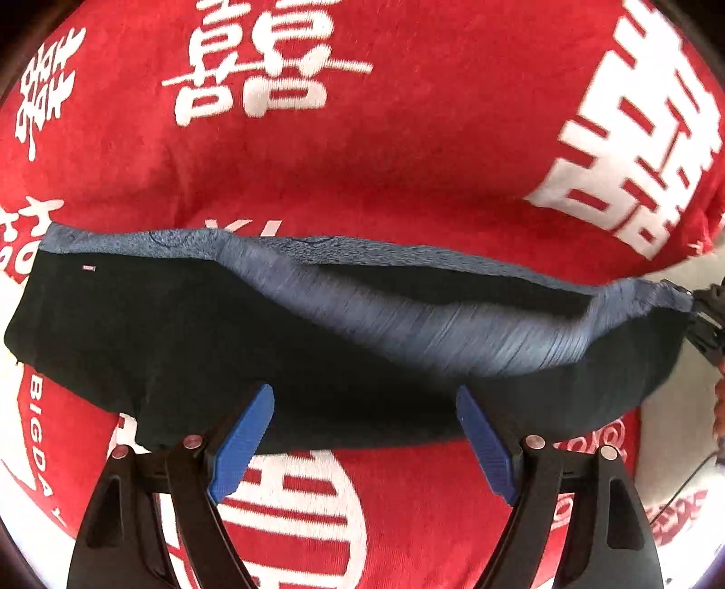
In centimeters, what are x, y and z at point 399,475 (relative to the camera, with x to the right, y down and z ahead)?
(2.7, 11.9, 17.5)

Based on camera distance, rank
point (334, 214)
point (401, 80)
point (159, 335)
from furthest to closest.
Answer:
point (334, 214), point (159, 335), point (401, 80)

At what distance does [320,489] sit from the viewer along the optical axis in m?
0.166

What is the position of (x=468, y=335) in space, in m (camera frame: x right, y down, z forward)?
(0.084, 0.021, 0.211)

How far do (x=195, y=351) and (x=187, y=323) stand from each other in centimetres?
2.6

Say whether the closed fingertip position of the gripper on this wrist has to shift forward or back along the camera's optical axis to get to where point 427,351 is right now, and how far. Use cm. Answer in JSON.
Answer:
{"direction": "forward", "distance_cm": 7.4}

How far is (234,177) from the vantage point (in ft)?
0.735

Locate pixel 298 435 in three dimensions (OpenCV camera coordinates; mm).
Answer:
(-44, 86, 175)

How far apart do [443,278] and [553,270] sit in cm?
16.3

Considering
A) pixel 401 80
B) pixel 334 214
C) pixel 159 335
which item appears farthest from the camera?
pixel 334 214

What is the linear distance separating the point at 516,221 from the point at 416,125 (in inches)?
6.51

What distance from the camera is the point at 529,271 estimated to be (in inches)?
9.80

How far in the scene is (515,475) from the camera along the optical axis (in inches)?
2.46

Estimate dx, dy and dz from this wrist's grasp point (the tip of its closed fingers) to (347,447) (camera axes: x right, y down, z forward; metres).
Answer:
(-0.010, 0.060, 0.046)

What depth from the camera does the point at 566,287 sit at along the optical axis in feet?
0.829

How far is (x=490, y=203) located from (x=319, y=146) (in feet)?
0.571

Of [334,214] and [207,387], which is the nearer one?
[207,387]

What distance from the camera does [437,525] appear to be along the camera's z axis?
6.42 inches

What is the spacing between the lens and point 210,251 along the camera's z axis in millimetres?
221

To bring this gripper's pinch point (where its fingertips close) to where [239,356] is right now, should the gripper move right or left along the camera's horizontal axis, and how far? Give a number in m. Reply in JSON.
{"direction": "left", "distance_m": 0.090}

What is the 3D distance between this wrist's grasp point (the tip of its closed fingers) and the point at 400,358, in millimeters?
76

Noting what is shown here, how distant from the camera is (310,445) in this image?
17.4 cm

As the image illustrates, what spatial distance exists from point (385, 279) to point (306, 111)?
0.147 metres

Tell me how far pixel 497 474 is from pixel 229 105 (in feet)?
0.867

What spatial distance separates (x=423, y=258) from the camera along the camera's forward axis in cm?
23.7

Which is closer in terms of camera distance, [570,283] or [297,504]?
[297,504]

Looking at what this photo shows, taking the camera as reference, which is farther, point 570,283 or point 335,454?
point 570,283
